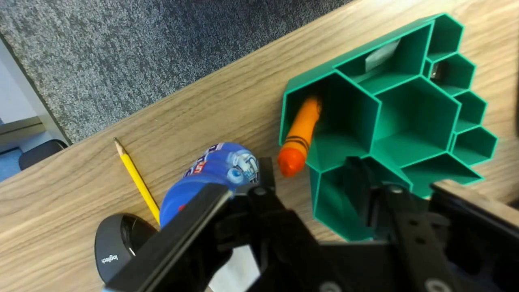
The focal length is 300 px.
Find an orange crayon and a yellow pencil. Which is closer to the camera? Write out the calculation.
Orange crayon: at (301, 134), depth ≈ 17.2 cm
Yellow pencil: at (137, 179), depth ≈ 29.4 cm
Depths: 17.2 < 29.4
Closer to the camera: orange crayon
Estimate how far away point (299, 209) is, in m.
0.29
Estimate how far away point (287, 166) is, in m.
0.16
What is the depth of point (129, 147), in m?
0.29
